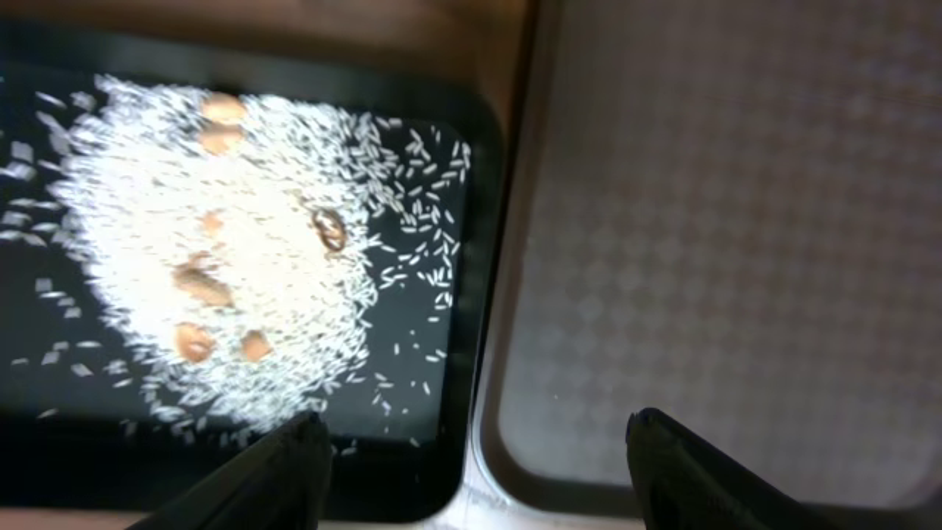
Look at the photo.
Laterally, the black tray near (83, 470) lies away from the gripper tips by 17 cm left.
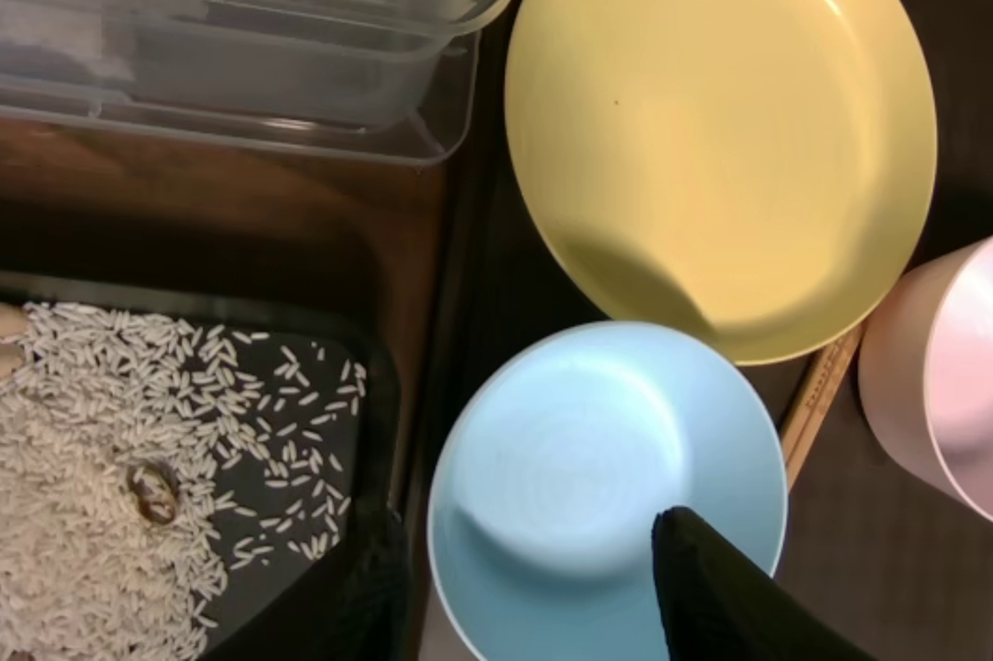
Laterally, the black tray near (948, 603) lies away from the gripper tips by 20 cm right.
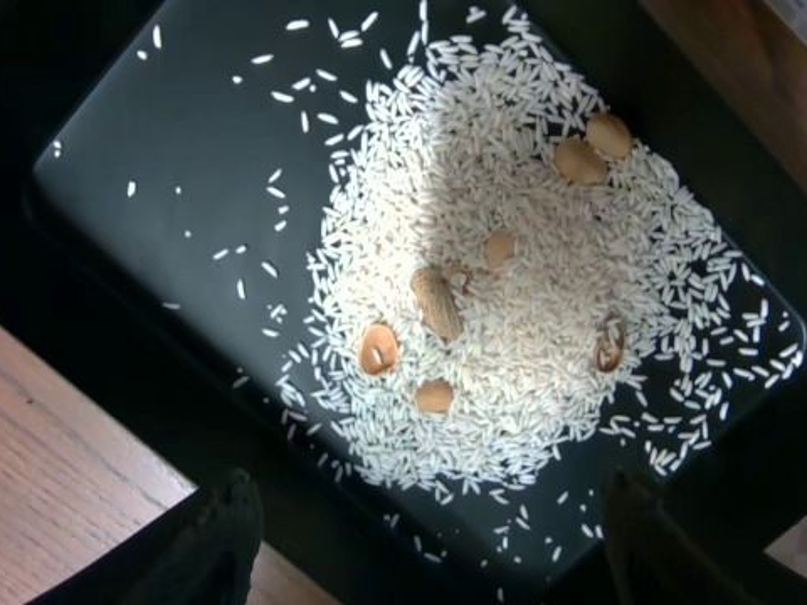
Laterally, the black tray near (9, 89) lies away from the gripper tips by 12 cm left.
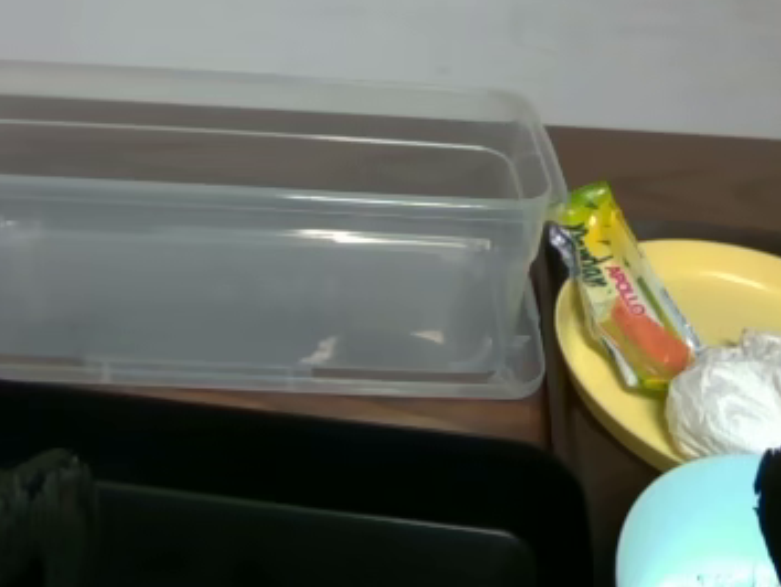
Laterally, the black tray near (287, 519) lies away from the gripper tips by 5 cm left.
